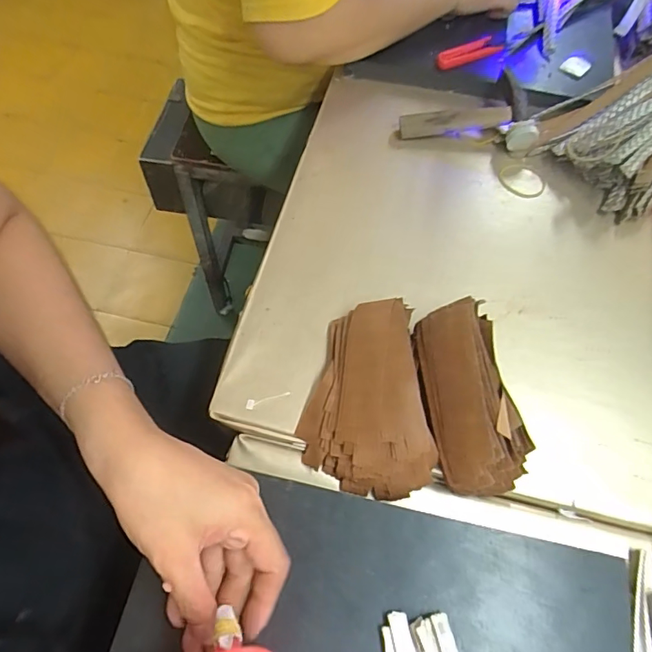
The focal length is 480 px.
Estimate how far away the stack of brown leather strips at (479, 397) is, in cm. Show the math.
Opposite edges: (436, 309), (502, 495)
Real span parallel to the image plane ≈ 14.4 cm
Span in the image = sqrt((502 - 436)^2 + (495 - 309)^2) = 197 px
Depth = focal length * real span / span in the image = 480 * 14.4 / 197 = 35.1 cm
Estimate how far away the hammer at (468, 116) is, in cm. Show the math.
Opposite edges: (399, 139), (519, 85)
Real span parallel to the image plane ≈ 14.2 cm
Span in the image = sqrt((519 - 399)^2 + (139 - 85)^2) = 132 px
Depth = focal length * real span / span in the image = 480 * 14.2 / 132 = 51.6 cm
